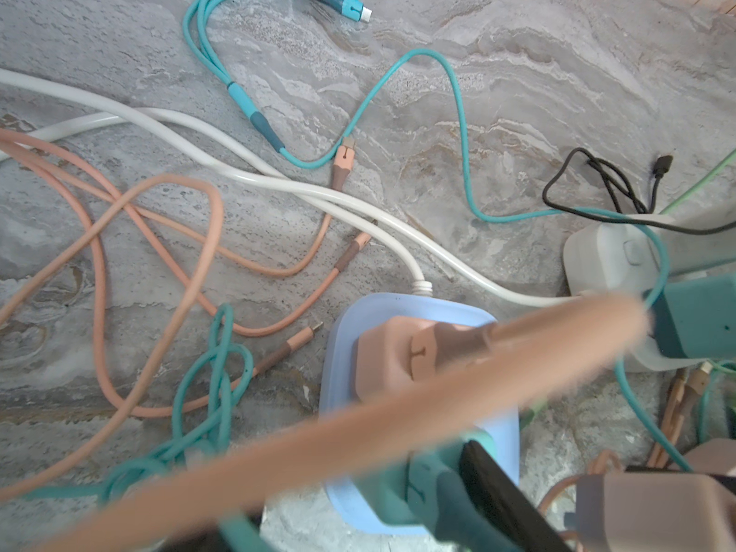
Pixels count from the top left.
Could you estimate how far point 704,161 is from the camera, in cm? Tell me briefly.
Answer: Along the camera's viewing axis, point 704,161 is 31.7 centimeters out.
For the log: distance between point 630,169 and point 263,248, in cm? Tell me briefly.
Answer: The distance separating point 630,169 and point 263,248 is roughly 31.9 centimeters.
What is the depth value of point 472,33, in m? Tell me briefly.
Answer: Point 472,33 appears at a camera distance of 0.263 meters.
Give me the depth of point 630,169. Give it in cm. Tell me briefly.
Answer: The depth of point 630,169 is 28.0 centimeters.
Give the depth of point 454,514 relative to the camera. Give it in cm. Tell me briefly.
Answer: In this image, the depth of point 454,514 is roughly 6.9 centimeters.
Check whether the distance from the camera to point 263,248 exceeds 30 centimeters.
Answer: No.
